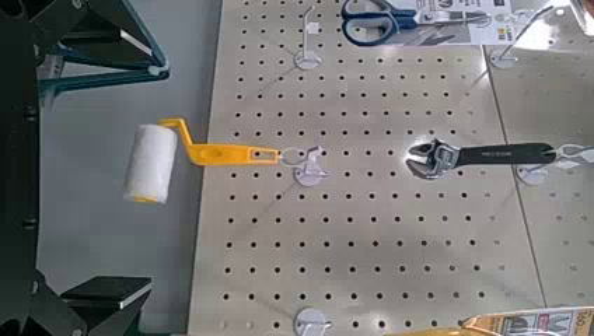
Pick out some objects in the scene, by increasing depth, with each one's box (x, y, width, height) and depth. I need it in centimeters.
- yellow paint roller: [125, 119, 154, 84], 31.1 cm
- blue scissors: [342, 0, 147, 46], 35.3 cm
- metal pegboard hook: [280, 146, 48, 40], 38.5 cm
- metal pegboard hook: [489, 6, 64, 63], 43.5 cm
- metal pegboard hook: [294, 6, 28, 64], 44.1 cm

